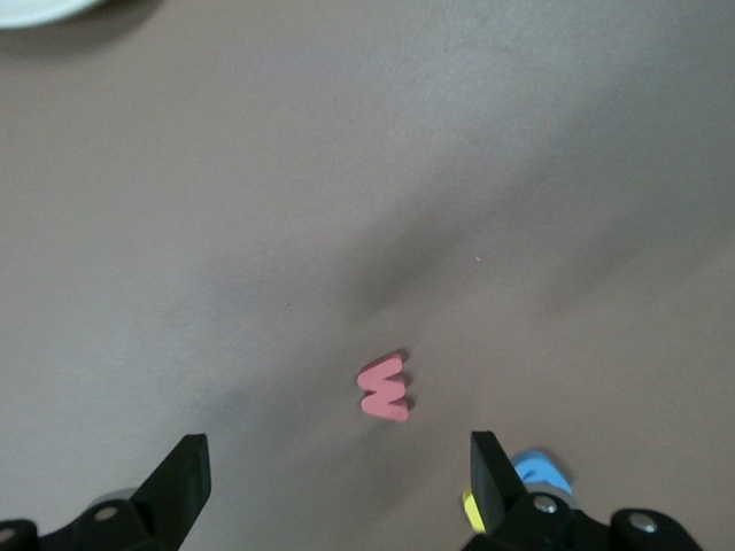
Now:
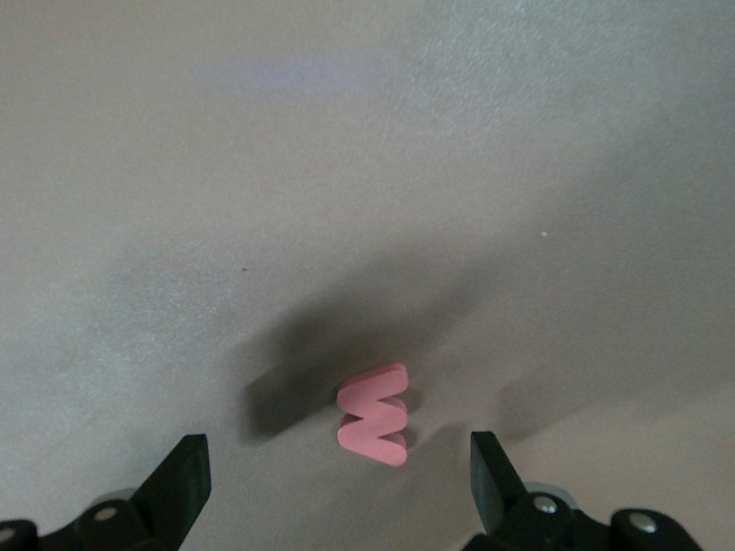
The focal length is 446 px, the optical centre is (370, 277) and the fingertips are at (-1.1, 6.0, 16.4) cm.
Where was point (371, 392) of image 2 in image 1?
[380, 373]
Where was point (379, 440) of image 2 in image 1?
[388, 405]
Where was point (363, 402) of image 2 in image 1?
[375, 380]
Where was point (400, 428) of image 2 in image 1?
[401, 396]
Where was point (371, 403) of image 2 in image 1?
[380, 381]
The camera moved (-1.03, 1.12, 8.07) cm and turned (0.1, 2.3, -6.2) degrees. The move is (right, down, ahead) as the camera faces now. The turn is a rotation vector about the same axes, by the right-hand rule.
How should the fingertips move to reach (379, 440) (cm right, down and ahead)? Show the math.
Match in image 1: (388, 405)
Lens distortion: small
Corrected for the turn = (388, 405) rotated by (-0.1, -2.3, 6.2) degrees = (356, 406)
Disparity in y = 406 - 440 = -34 px
Pixels from centre = 406 - 277 = 129 px
Depth = (focal length × move down - pixels from centre × move ahead) / disparity = (446 × 1.12 - 129 × 8.07) / (-34) = (499.52 - 1041.03) / (-34) = -541.51 / (-34) = 15.9 cm
Right of the camera = (x - centre x) × depth / focal length = (379 - 370) × 15.9 / 446 = 0.3 cm
Down from the camera = (y - centre y) × depth / focal length = (440 - 277) × 15.9 / 446 = 5.8 cm
Offset = (right, down, depth) - fingertips = (0.3, 5.8, 15.9) - (-1.1, 6.0, 16.4) = (1.4, -0.2, -0.5) cm
If I closed now, would that point be between the fingertips? yes
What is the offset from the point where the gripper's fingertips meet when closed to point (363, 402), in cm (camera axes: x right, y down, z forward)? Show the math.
Match in image 1: (375, 380)
Lens distortion: small
Corrected for the turn = (375, 380) rotated by (-0.1, -2.3, 6.2) degrees = (346, 380)
Disparity in y = 380 - 402 = -22 px
Pixels from centre = 380 - 277 = 103 px
Depth = (focal length × move down - pixels from centre × move ahead) / disparity = (446 × 1.12 - 103 × 8.07) / (-22) = (499.52 - 831.21) / (-22) = -331.69 / (-22) = 15.1 cm
Right of the camera = (x - centre x) × depth / focal length = (363 - 370) × 15.1 / 446 = -0.2 cm
Down from the camera = (y - centre y) × depth / focal length = (402 - 277) × 15.1 / 446 = 4.2 cm
Offset = (right, down, depth) - fingertips = (-0.2, 4.2, 15.1) - (-1.1, 6.0, 16.4) = (0.9, -1.8, -1.3) cm
If I closed now, would that point be between the fingertips? no
